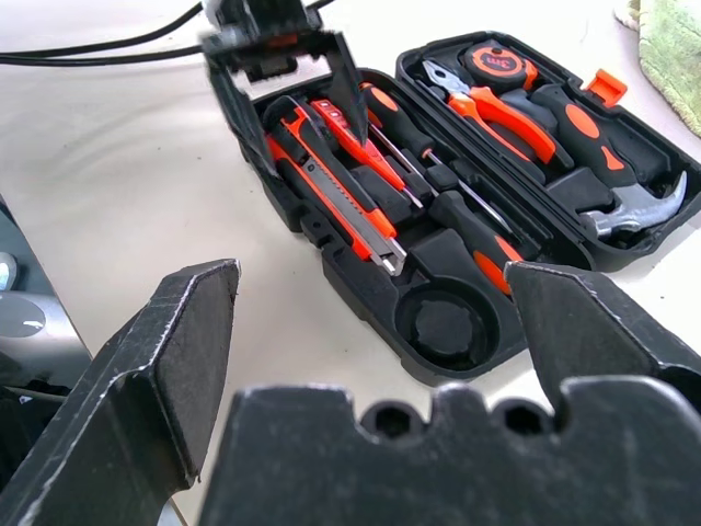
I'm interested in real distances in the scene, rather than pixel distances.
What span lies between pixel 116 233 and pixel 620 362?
27.2 centimetres

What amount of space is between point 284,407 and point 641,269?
1.003 feet

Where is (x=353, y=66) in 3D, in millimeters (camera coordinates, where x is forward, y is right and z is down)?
(280, 5, -127)

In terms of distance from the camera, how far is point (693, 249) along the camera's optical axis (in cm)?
29.4

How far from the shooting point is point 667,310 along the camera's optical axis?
264 millimetres

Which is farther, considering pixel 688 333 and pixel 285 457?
pixel 688 333

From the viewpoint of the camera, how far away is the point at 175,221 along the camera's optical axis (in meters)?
0.271

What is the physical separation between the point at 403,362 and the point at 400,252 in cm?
6.5

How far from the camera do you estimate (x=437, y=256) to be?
256 mm

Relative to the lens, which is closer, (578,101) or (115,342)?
(115,342)

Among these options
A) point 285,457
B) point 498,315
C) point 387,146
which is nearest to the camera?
point 285,457

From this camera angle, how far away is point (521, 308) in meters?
0.095

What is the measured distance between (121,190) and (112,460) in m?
0.267

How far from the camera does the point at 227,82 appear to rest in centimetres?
25.5

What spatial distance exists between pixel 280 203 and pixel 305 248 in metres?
0.031

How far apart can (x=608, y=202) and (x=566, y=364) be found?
10.22 inches

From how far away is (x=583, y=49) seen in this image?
0.439 m

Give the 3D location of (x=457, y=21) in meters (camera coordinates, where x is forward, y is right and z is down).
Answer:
(0.440, 0.115, -0.247)

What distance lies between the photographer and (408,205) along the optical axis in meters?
0.278

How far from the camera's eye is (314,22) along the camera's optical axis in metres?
0.250

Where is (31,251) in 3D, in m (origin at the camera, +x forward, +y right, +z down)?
(0.255, -0.188, -0.006)

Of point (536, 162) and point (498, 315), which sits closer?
point (498, 315)

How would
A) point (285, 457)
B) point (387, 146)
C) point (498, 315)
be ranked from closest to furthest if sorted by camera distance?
point (285, 457), point (498, 315), point (387, 146)
